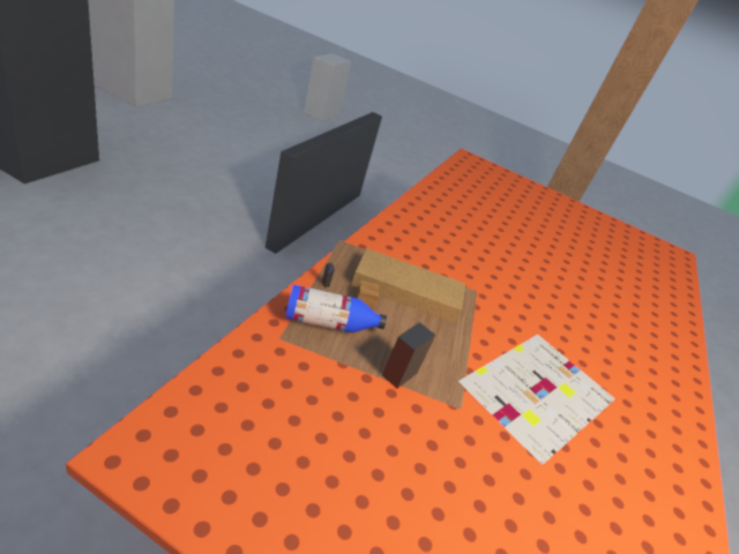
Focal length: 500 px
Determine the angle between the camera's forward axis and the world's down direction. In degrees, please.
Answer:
About 54°
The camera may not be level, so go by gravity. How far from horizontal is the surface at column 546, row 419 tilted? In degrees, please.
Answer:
About 0°
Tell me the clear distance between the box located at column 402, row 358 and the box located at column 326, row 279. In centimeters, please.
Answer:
About 24.1 centimetres
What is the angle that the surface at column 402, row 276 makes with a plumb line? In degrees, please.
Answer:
About 90°
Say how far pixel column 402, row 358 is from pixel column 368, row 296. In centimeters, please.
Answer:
About 21.0 centimetres
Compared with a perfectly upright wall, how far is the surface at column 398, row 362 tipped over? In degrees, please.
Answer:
About 0°
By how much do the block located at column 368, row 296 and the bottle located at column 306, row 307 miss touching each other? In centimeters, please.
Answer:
About 3.6 centimetres
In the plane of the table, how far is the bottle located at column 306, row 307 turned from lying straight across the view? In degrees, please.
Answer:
About 2°
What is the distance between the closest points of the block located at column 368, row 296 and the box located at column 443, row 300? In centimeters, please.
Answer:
About 1.6 centimetres
